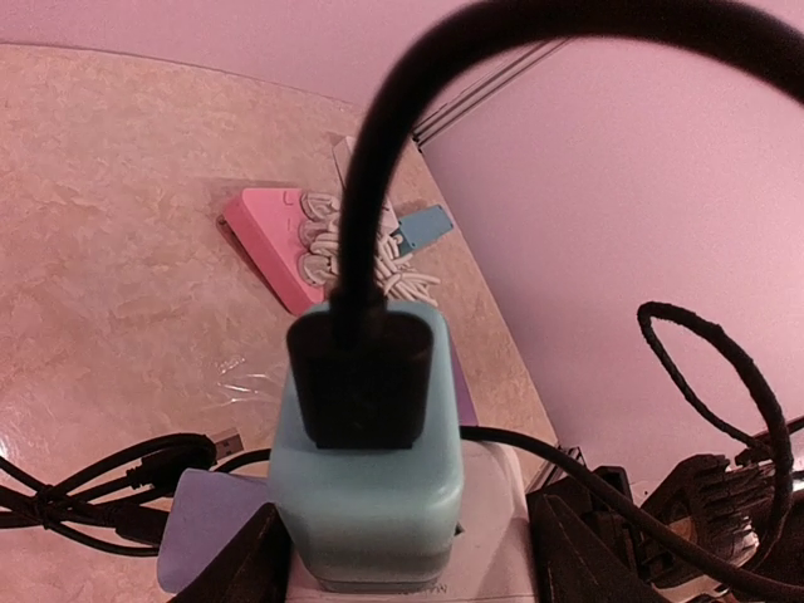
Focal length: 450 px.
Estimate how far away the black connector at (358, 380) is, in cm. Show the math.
Actual size: about 1.7 cm
Endpoints: (295, 380), (429, 380)
Apparent size = 429 - 295 = 134 px
Depth = focal length * actual size / apparent size = 450 * 1.7 / 134 = 5.7 cm
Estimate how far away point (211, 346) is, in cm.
35.5
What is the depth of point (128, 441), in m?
0.267
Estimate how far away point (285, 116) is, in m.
0.570
